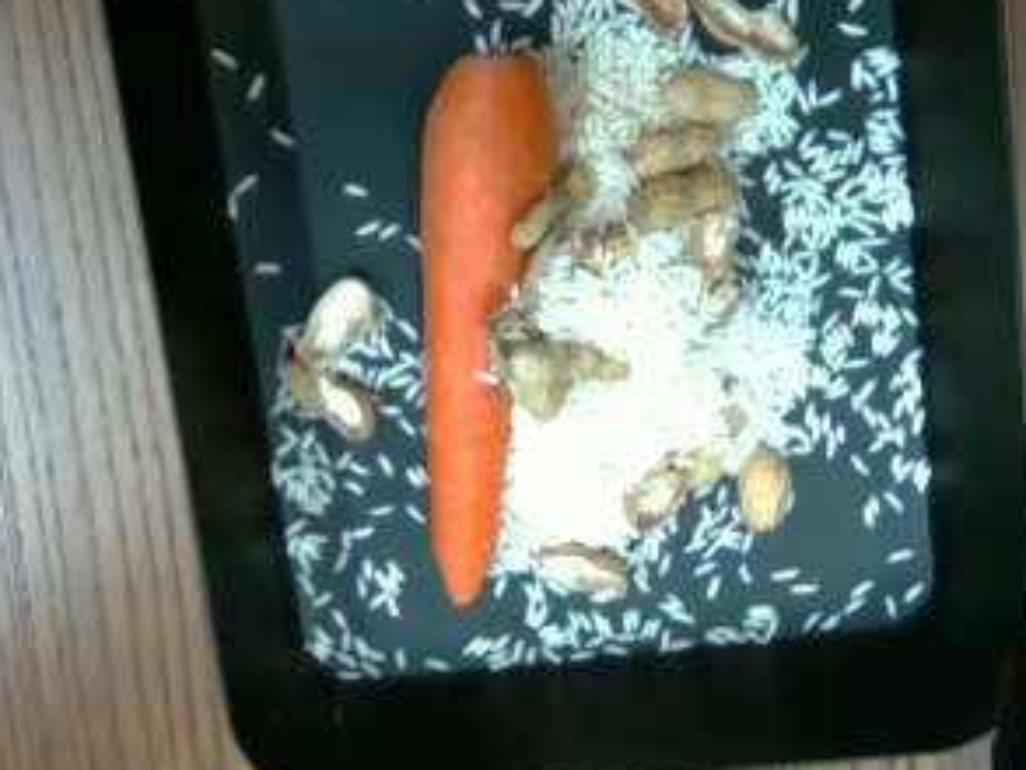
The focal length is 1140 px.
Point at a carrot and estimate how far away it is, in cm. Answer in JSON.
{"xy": [495, 124], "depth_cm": 25.4}
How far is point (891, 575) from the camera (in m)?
0.292
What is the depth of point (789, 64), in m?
0.273
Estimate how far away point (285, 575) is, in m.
0.300
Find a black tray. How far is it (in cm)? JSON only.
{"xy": [873, 691], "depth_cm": 29.0}
